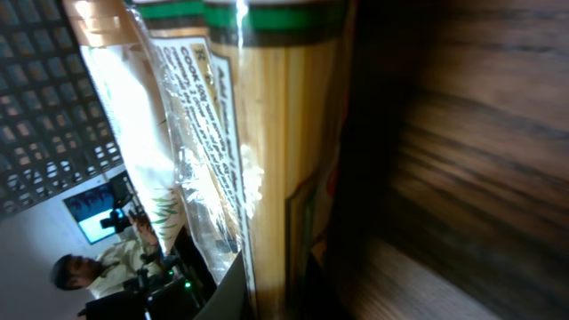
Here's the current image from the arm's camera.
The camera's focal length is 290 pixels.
Operator: what is distance of the spot at (351, 105) to the camera
Answer in centimetres. Reply in plain English.
Robot: The camera is 8 centimetres from the spot at (351, 105).
Operator: I want to know how far the spot at (92, 39) is from the camera. Answer in centimetres. Reply in plain English.
Robot: Its depth is about 17 centimetres.
Operator: What distance separates the spot at (62, 186) from the camera in centimetres? Reply in plain English.
Robot: Roughly 48 centimetres.
Operator: In terms of distance to the camera, which is greater: the spot at (113, 96) or the spot at (413, 88)? Reply in plain English.
Robot: The spot at (113, 96) is the more distant one.
Operator: Distance of the spot at (20, 257) from the lens in centimetres? Reply in plain English.
Robot: It's 250 centimetres away.
Operator: Estimate the distance between the camera and the spot at (36, 58). Answer in centimetres. Reply in plain English.
Robot: 39 centimetres or so.
Operator: What's the 3D distance the spot at (92, 39) to the spot at (113, 96) in centimetres? Reply in plain English.
Robot: That's roughly 4 centimetres.
Operator: Tell me how far it is between the spot at (351, 105) and the spot at (36, 58). Answer in centimetres. Reply in plain English.
Robot: Estimated: 49 centimetres.
